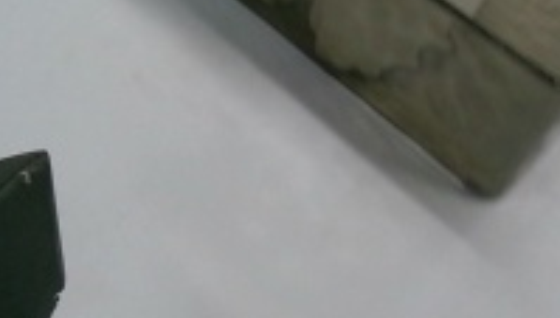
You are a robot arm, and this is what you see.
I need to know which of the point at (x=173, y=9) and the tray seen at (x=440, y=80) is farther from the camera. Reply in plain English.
Comparing the tray seen at (x=440, y=80) and the point at (x=173, y=9), the more distant object is the point at (x=173, y=9).

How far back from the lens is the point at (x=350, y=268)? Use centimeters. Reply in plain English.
Along the camera's viewing axis, the point at (x=350, y=268) is 22.5 cm out.

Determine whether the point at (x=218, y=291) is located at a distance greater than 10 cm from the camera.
Yes.

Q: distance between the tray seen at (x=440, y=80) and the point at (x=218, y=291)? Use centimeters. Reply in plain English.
The segment joining the tray seen at (x=440, y=80) and the point at (x=218, y=291) has a length of 10.8 cm.

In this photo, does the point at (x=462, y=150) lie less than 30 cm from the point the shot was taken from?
Yes.

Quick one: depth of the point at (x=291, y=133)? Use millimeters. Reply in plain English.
From the viewpoint of this photo, the point at (x=291, y=133) is 254 mm away.

